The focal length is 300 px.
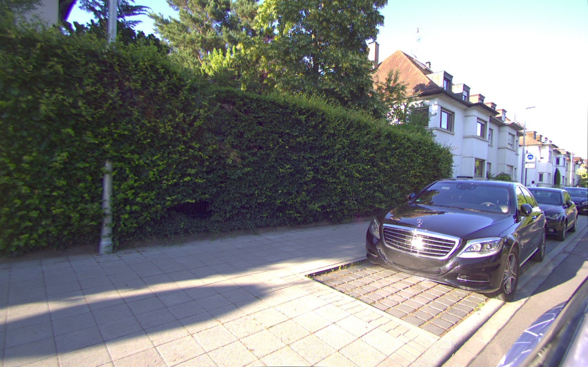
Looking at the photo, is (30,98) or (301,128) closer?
(30,98)

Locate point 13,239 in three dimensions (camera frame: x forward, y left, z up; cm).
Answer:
(404, 367, -76)

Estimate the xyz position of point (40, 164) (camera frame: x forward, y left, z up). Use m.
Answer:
(4.11, 3.38, 0.20)

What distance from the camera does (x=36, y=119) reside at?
13.0 ft

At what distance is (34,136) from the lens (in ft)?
13.2

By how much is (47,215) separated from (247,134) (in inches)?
136

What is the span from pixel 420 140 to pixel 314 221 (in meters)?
5.95

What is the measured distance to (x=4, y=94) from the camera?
12.3ft

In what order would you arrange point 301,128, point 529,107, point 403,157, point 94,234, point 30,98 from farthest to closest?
point 529,107 > point 403,157 > point 301,128 > point 94,234 > point 30,98

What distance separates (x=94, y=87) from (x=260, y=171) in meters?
3.25

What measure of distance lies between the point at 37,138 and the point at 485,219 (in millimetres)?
6030

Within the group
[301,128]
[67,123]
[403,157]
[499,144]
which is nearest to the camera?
[67,123]

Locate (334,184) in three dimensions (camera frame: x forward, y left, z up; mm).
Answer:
(7782, -1133, -122)

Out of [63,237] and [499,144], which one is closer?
[63,237]

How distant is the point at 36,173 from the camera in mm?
4107

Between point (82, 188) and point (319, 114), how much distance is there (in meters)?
5.00

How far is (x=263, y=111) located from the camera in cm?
633

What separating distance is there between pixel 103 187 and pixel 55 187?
0.59 meters

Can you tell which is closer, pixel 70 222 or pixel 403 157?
pixel 70 222

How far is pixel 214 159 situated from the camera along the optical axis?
19.1 ft

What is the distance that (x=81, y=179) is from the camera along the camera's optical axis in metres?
4.48

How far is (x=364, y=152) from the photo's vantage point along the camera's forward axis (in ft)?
27.5

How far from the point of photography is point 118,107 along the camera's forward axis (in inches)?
183
